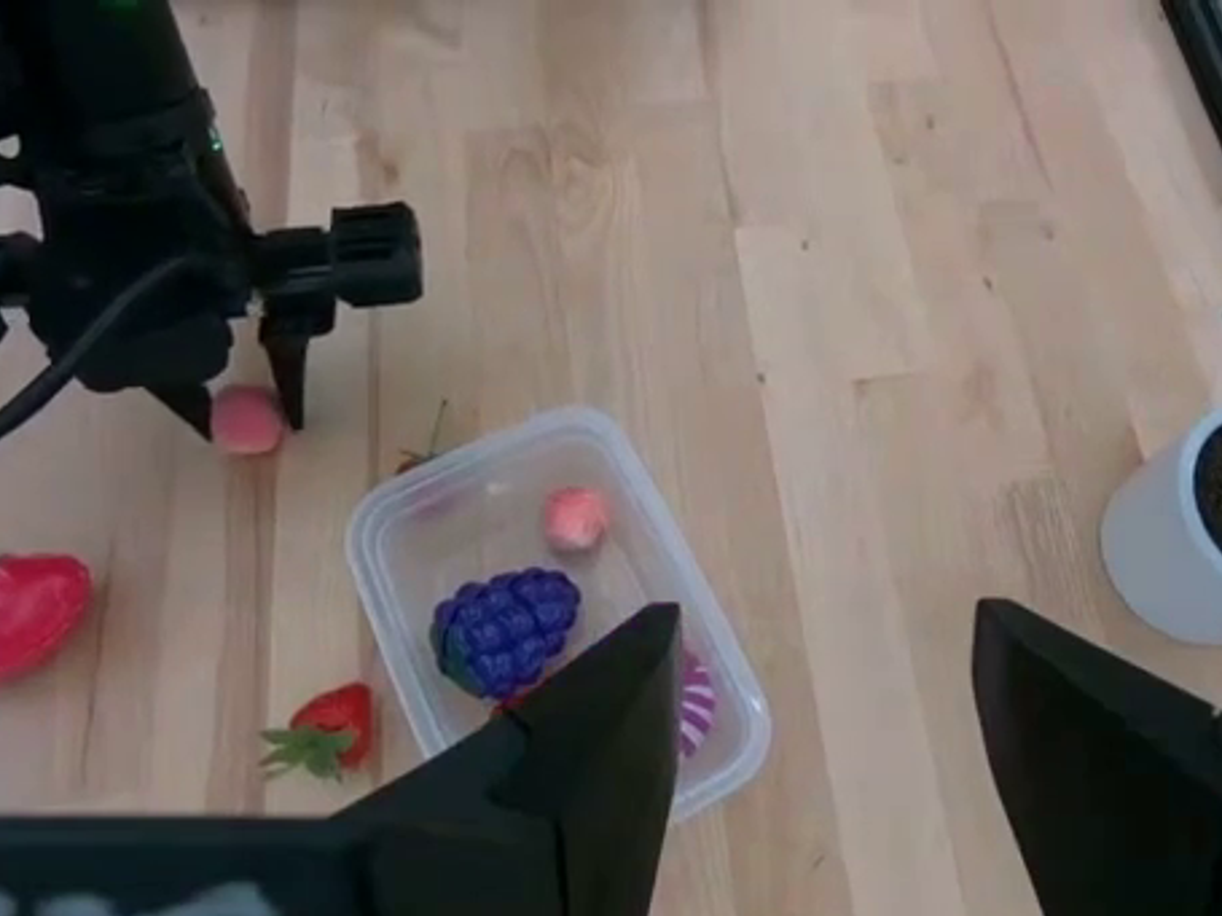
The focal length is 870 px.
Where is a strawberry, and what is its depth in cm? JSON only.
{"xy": [323, 742], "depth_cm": 33.7}
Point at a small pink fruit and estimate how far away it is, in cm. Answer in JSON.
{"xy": [573, 519], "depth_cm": 37.9}
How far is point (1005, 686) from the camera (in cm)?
9.3
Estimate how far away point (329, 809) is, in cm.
35.6
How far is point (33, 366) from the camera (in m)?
0.417
